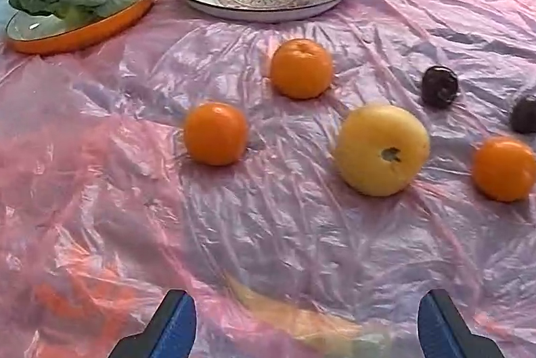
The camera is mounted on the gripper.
The real-world width of the orange located at (216, 131) is close to 3.7 centimeters.
The yellow fruit located at (382, 146) is at a depth of 21.5 centimeters.
The yellow fruit located at (382, 146) is roughly 4.8 centimeters across.
